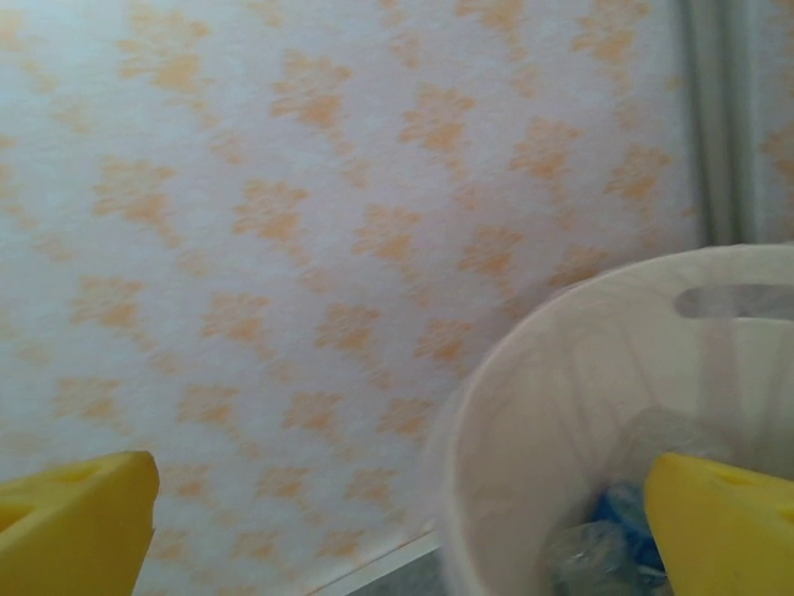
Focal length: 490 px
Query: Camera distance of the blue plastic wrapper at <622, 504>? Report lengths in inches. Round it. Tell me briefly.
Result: Estimated at 14 in.
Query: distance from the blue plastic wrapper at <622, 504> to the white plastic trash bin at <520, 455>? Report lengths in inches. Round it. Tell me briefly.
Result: Best guess: 4 in.
